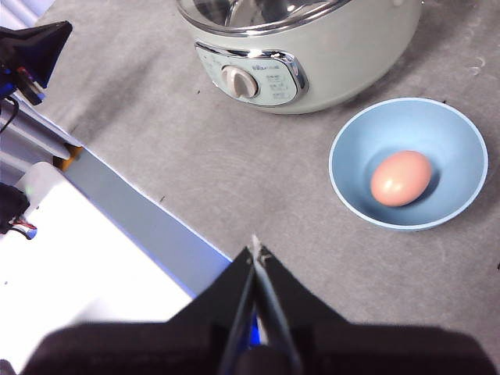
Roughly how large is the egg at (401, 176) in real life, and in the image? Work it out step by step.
Physical size ≈ 4.9 cm
Edges: (401, 151), (401, 205)
Apparent size = 205 - 151 = 54 px
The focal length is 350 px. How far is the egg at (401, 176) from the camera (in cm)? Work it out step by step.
Distance from the camera = focal length * physical size / apparent size = 350 * 4.9 / 54 = 31.8 cm
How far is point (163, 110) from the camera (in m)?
0.494
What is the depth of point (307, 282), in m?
0.335
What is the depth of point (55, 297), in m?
0.437
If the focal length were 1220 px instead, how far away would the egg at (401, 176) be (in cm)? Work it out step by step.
Distance from the camera = focal length * physical size / apparent size = 1220 * 4.9 / 54 = 110.7 cm
